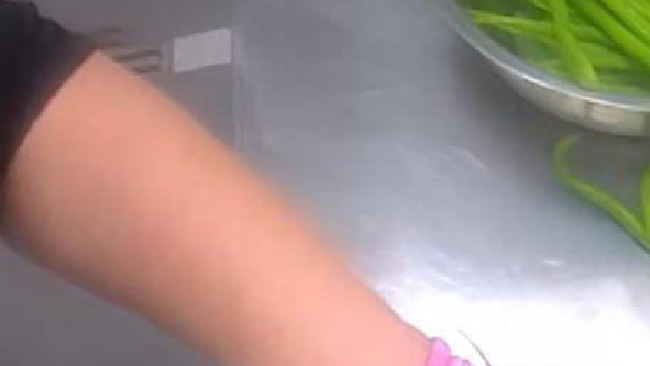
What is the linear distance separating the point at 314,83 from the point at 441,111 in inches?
4.77

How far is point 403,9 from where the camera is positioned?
76.6 centimetres

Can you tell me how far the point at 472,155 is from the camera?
0.676 m

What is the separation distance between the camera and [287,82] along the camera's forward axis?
0.758 metres

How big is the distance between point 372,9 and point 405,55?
0.070 meters

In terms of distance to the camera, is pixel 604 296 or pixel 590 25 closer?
pixel 604 296

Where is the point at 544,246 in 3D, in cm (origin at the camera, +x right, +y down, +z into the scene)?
(16.5, 4.8, 60.8)

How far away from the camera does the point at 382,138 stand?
715 mm

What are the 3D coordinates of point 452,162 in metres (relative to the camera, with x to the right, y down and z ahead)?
(0.106, -0.017, 0.680)

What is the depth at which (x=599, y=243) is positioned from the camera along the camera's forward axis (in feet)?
1.970

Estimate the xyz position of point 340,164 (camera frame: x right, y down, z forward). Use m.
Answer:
(0.014, -0.016, 0.708)

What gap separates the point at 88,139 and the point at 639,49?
436 mm

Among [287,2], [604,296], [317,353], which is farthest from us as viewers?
[287,2]

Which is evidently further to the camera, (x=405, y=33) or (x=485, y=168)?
(x=405, y=33)

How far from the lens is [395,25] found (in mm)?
762

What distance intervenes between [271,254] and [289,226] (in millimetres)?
13

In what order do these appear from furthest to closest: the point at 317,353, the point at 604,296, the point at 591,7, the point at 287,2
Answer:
the point at 287,2, the point at 591,7, the point at 604,296, the point at 317,353

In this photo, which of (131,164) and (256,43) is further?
(256,43)

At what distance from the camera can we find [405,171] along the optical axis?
689 millimetres

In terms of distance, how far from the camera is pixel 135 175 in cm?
31.7

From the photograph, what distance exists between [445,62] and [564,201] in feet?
0.597

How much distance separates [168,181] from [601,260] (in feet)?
1.270

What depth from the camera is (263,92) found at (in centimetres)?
75.4
